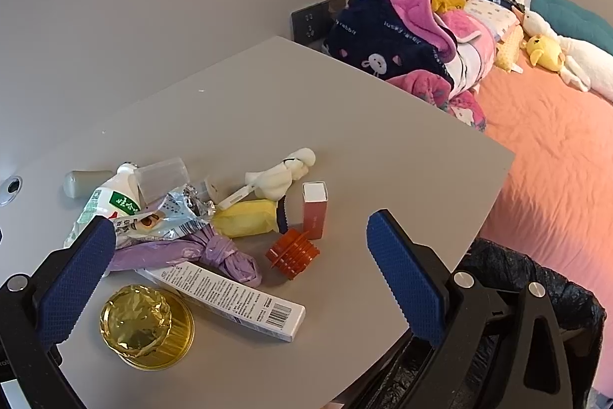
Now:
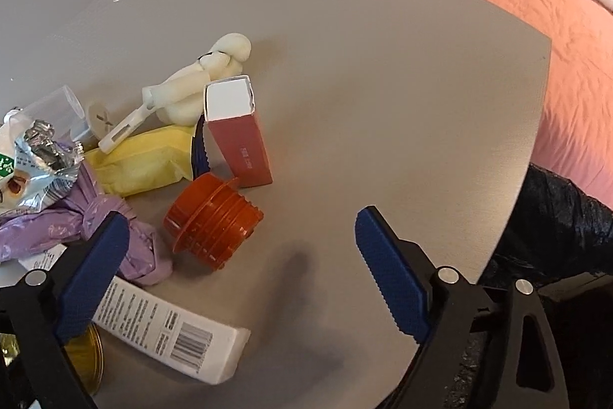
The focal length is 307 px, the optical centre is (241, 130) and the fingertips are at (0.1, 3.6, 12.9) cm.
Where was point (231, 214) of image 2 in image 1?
[305, 250]
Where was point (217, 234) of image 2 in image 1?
[296, 259]
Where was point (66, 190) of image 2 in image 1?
[196, 229]
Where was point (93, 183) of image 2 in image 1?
[212, 227]
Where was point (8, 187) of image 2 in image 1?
[141, 221]
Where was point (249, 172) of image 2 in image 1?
[313, 230]
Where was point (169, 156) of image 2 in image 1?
[265, 217]
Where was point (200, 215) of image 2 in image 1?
[289, 249]
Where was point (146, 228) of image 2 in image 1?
[247, 256]
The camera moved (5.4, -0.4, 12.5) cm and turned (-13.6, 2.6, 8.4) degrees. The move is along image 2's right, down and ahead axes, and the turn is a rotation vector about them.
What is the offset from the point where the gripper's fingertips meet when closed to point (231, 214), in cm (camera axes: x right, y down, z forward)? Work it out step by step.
Match in image 1: (305, 250)
Lens distortion: too large to triangulate
Depth ≈ 12.2 cm
Right of the camera = (x - centre x) · depth / focal length = (231 - 241) · 12.2 / 307 = -0.4 cm
Down from the camera = (y - centre y) · depth / focal length = (214 - 130) · 12.2 / 307 = 3.3 cm
From the fingertips = (right, down, depth) - fingertips = (-0.4, 3.3, 12.2) - (0.1, 3.6, 12.9) = (-0.5, -0.3, -0.7) cm
Between the fingers? yes
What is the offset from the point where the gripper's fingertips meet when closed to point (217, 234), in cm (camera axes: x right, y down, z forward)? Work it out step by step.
Match in image 1: (296, 259)
Lens distortion: too large to triangulate
Depth ≈ 12.0 cm
Right of the camera = (x - centre x) · depth / focal length = (217 - 241) · 12.0 / 307 = -0.9 cm
Down from the camera = (y - centre y) · depth / focal length = (234 - 130) · 12.0 / 307 = 4.1 cm
From the fingertips = (right, down, depth) - fingertips = (-0.9, 4.1, 12.0) - (0.1, 3.6, 12.9) = (-1.0, 0.5, -0.9) cm
Between the fingers? yes
